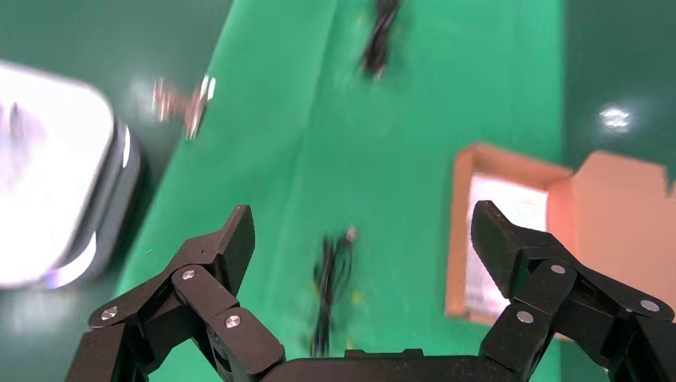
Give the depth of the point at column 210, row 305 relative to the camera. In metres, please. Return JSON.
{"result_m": 0.088}
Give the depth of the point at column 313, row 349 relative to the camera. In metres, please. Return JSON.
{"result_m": 0.417}
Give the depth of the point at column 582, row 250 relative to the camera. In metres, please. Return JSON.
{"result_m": 0.502}
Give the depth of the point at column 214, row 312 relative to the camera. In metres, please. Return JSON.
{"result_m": 0.085}
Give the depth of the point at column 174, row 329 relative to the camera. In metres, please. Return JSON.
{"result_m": 0.098}
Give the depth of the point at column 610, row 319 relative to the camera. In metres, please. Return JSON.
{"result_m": 0.091}
